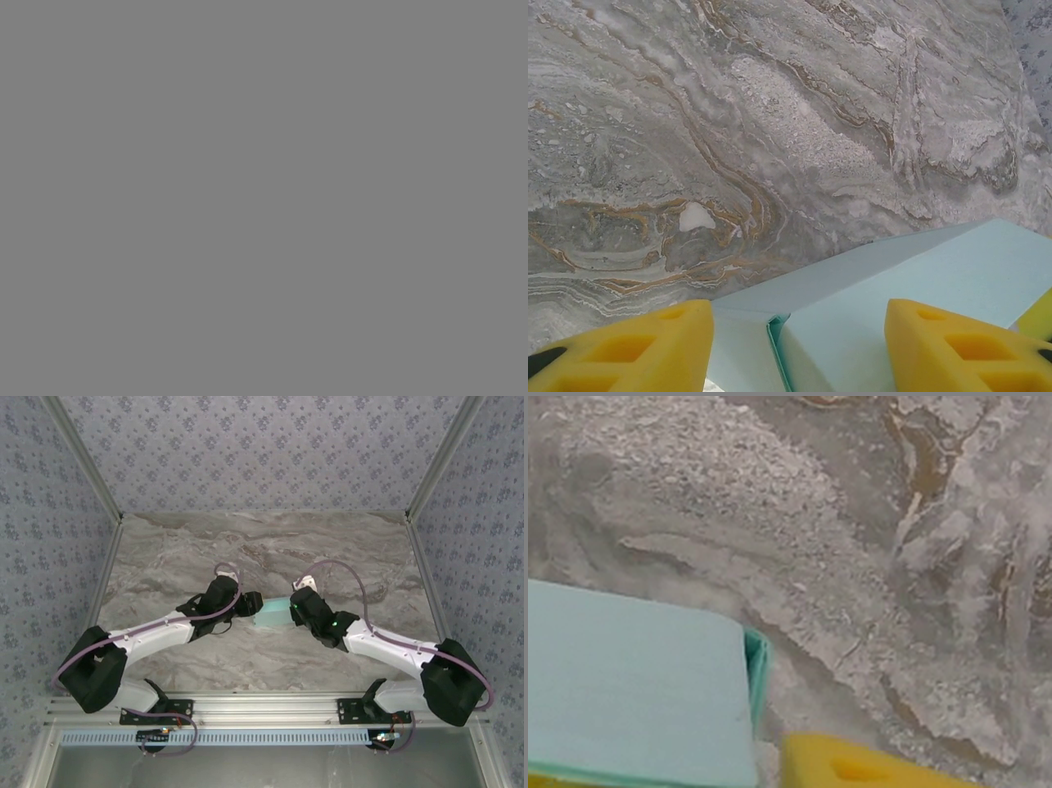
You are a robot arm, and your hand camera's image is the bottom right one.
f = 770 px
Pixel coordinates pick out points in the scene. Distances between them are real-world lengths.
What's the straight distance from the spot at pixel [889, 740] over to the spot at pixel [741, 745]? 13.6 centimetres.
What's the z-distance of the spot at pixel [741, 745] from the camera? 8.5 centimetres.
Range to the spot at pixel [686, 560]? 21.8 centimetres.
